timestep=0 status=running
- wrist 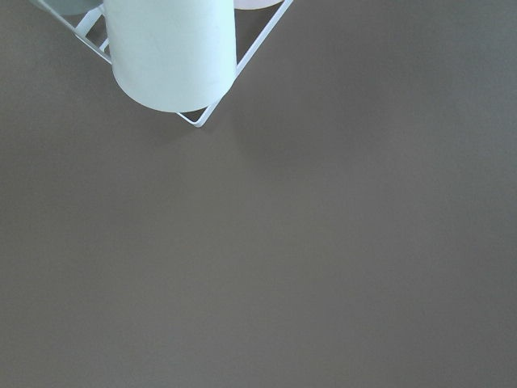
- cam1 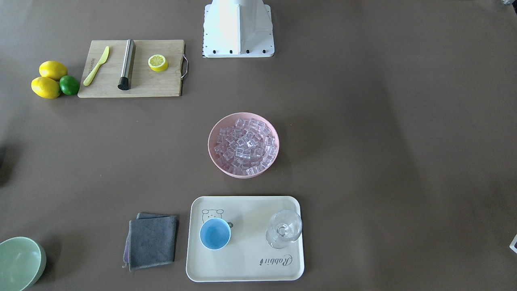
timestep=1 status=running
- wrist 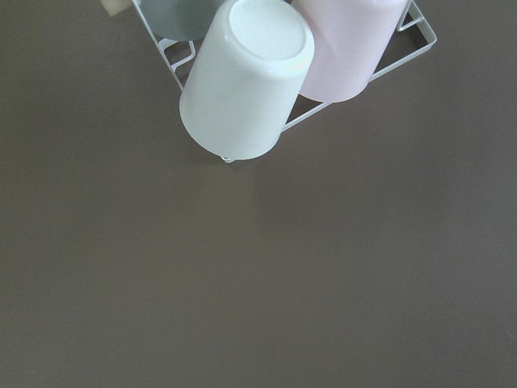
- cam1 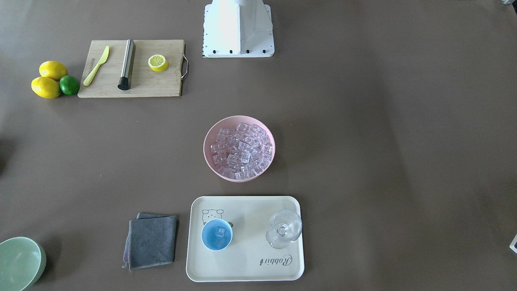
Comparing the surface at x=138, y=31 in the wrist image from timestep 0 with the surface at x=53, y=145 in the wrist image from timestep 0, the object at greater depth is the surface at x=53, y=145 in the wrist image from timestep 0.
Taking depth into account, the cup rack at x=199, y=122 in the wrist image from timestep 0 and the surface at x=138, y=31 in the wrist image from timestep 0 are 0.14 metres apart.
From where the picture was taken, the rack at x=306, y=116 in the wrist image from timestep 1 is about 0.35 metres away.
